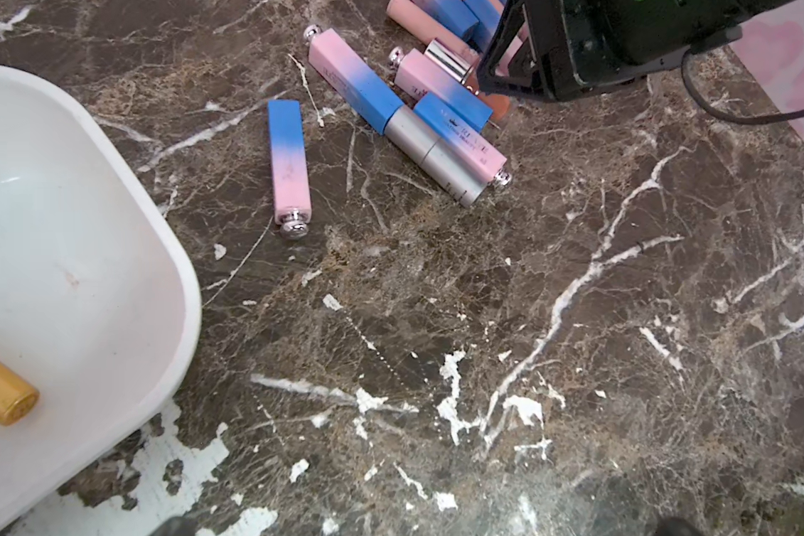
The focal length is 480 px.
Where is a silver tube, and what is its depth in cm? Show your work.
Location: (413, 137)
Endpoints: (391, 117), (479, 195)
Size in pixels = √((479 − 391)² + (195 − 117)²) = 118 px
Real size ≈ 7.3 cm
Depth = focal length × real size ÷ size in pixels = 480 × 7.3 ÷ 118 = 29.7 cm
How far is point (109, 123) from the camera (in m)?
0.273
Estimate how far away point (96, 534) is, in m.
0.214
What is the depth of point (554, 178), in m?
0.357
